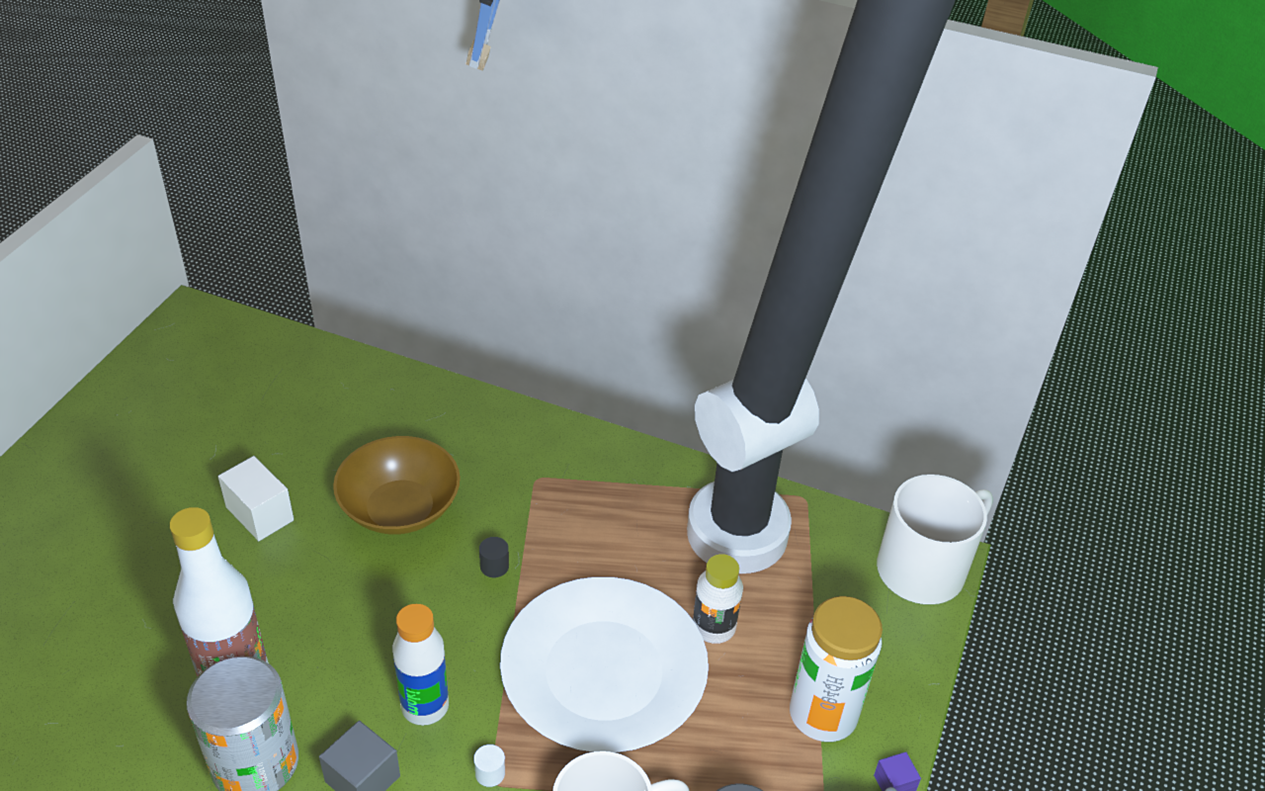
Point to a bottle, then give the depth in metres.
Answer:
(211, 596), 1.041 metres

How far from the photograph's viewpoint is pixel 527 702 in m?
1.152

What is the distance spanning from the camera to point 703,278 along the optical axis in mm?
1598

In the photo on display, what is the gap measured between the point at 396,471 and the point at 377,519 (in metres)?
0.063

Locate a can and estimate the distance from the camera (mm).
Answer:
[243,725], 1018 mm

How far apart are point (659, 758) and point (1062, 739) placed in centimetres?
122.4

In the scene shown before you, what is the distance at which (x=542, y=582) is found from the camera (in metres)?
1.267

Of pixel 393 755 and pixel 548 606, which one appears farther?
pixel 548 606

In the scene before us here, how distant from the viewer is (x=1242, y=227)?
3.175m

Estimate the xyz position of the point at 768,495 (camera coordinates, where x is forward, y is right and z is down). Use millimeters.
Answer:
(1246, 130, 96)

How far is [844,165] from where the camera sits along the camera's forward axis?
36.21 inches

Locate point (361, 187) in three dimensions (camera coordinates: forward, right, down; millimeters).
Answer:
(1720, -360, -276)

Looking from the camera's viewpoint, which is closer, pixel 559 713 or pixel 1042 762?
pixel 559 713

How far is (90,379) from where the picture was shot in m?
1.440

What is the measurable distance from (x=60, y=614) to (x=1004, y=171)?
1.030 m

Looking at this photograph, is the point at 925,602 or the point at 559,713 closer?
the point at 559,713

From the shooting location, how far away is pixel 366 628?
4.005 feet

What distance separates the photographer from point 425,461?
1.347 meters

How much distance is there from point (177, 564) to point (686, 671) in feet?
1.661
